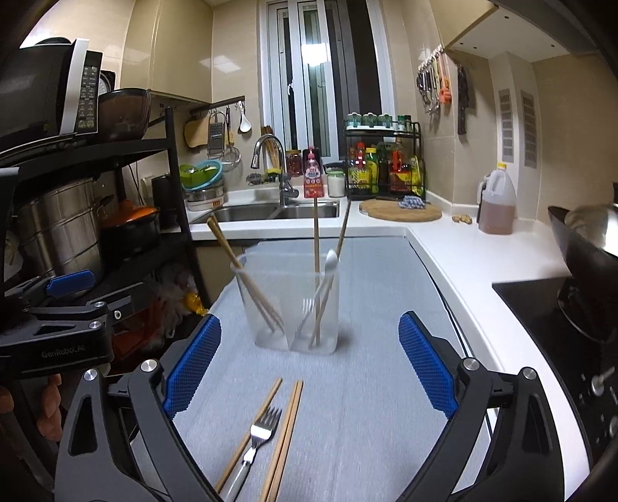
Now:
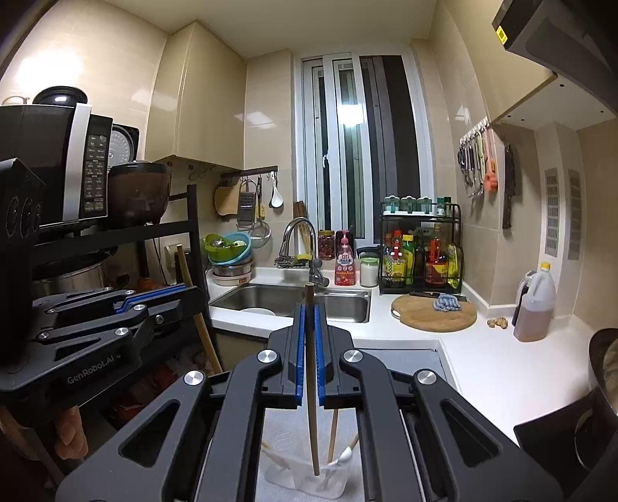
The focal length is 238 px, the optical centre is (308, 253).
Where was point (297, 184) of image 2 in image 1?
[264, 111]
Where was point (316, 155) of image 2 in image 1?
[281, 85]
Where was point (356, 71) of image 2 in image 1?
[320, 11]
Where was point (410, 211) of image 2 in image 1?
[371, 126]
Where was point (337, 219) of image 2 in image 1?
[303, 142]
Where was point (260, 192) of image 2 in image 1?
[229, 120]
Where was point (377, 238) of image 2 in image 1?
[342, 155]
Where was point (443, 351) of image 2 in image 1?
[413, 235]
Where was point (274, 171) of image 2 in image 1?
[242, 100]
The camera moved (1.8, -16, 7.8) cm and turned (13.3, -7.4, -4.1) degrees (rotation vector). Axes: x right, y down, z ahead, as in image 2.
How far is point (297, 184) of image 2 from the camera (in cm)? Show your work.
In image 1: (264, 111)
Lens distortion: too large to triangulate
Estimated depth ~ 130.6 cm
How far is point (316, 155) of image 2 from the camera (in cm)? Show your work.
In image 1: (281, 85)
Lens distortion: too large to triangulate
Estimated depth ~ 132.9 cm
